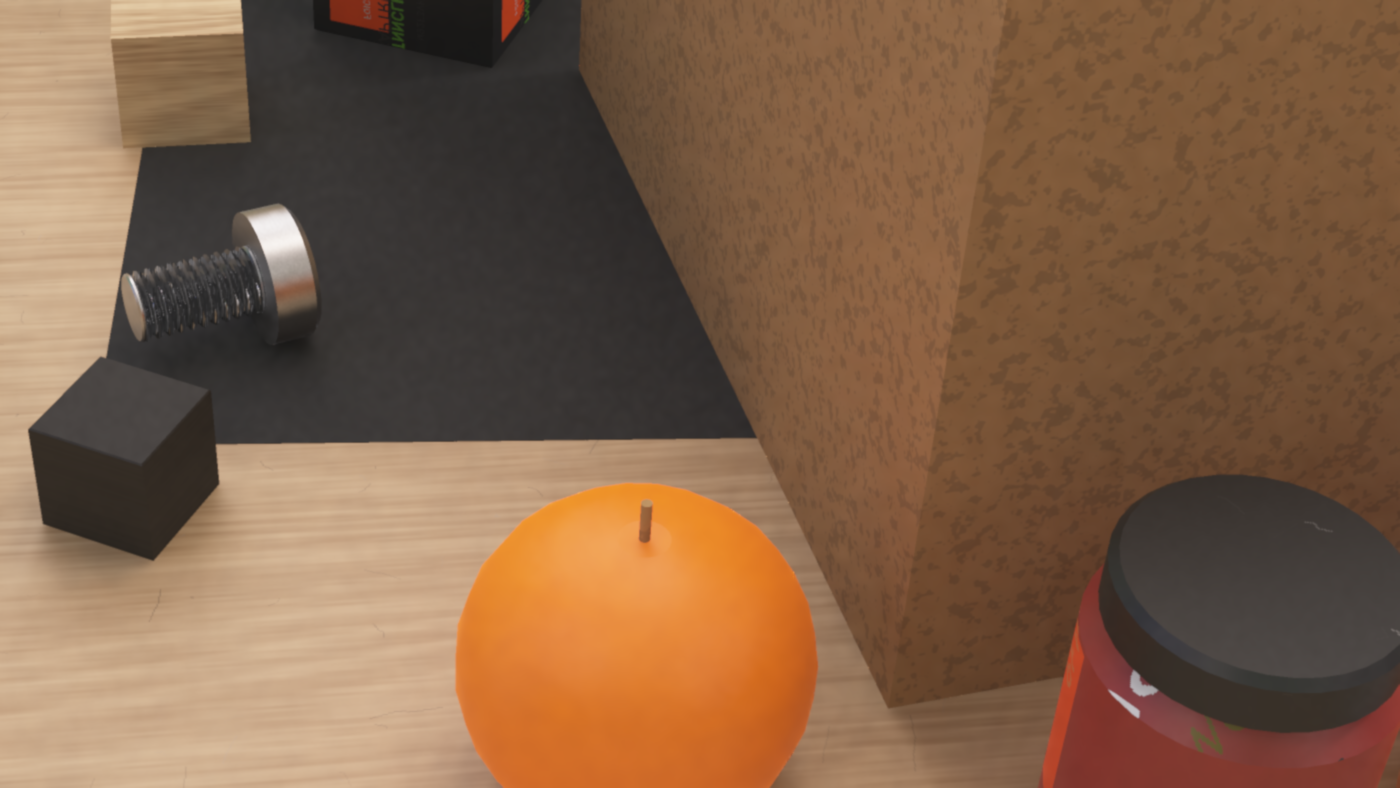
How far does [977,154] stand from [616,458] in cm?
19.3

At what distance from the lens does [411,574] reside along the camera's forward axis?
0.578 metres

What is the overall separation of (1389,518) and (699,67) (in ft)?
0.722

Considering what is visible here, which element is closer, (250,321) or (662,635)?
(662,635)

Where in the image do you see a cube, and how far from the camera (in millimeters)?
[180, 72], 705 millimeters

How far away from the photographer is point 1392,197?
1.618ft

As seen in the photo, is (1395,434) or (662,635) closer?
(662,635)

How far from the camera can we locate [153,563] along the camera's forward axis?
0.575 metres

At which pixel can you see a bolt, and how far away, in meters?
(234,283), 0.626 meters

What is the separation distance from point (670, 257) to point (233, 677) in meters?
0.207

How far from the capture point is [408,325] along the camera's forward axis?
657 millimetres

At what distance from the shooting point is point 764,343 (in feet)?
1.999

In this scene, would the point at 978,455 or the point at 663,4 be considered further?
the point at 663,4

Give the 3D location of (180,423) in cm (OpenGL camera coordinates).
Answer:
(-12.9, -0.7, -56.8)

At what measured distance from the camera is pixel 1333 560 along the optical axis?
17.99 inches

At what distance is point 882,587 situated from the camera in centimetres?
54.4

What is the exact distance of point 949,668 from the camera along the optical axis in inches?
21.64

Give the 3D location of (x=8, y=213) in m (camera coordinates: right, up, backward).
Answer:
(-0.208, 0.054, -0.687)

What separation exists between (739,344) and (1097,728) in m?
0.202
